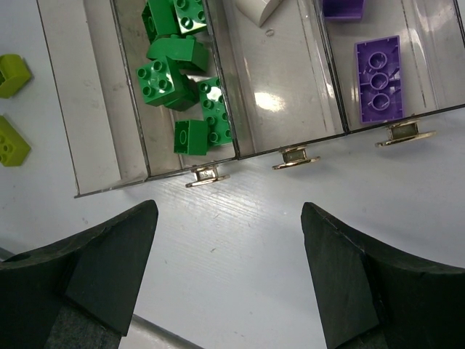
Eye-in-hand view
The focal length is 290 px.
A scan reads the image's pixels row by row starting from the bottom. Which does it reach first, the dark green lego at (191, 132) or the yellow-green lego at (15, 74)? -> the dark green lego
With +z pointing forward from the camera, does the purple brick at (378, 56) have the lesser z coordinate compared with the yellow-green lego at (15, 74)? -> yes
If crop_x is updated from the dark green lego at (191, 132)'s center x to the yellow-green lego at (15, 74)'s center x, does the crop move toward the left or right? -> left
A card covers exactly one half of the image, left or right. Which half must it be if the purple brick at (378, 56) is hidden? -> right
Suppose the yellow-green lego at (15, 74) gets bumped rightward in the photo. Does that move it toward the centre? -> yes
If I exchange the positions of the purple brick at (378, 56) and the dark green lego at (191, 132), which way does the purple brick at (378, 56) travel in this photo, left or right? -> left
